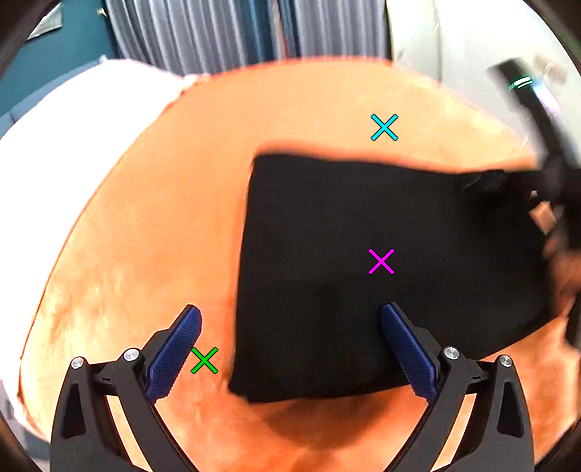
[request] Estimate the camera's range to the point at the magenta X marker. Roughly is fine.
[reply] Close to 16 cm.
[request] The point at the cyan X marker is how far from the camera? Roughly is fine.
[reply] Looks like 34 cm.
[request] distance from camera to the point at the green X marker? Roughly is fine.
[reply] 15 cm, roughly.
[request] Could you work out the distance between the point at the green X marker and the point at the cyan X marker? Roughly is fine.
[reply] Around 42 cm, point to point.
